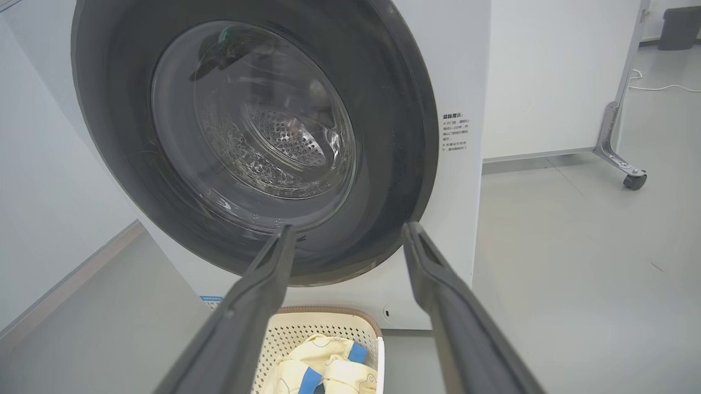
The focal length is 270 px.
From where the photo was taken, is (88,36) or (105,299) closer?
(88,36)

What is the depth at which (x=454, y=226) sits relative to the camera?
392mm

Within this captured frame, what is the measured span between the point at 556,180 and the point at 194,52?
1.08 metres

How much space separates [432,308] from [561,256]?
0.78m

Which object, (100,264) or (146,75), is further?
(100,264)

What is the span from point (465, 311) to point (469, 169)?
12.03 inches

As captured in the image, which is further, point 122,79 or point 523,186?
point 523,186

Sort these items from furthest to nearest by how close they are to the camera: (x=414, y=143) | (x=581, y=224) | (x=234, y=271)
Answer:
(x=581, y=224)
(x=234, y=271)
(x=414, y=143)

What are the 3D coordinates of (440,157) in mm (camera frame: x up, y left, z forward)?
(45, -114, 337)

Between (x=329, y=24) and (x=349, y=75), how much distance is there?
49 mm

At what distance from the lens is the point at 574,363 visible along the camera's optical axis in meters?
0.46

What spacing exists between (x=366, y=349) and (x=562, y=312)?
41.3cm

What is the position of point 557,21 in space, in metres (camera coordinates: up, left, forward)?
(0.486, -0.592, 0.742)

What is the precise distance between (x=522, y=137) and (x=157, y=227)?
1.07 metres

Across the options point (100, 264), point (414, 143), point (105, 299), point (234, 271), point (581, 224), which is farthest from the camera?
point (100, 264)

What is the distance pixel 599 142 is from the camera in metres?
0.90

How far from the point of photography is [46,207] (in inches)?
33.82

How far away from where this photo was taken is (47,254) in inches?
33.67

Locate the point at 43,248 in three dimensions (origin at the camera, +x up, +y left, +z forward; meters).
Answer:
(-0.183, 1.005, 0.845)

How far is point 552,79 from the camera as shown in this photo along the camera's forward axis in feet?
2.69

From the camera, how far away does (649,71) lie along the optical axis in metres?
1.61

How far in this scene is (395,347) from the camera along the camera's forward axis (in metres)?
0.56

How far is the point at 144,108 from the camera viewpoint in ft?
1.20
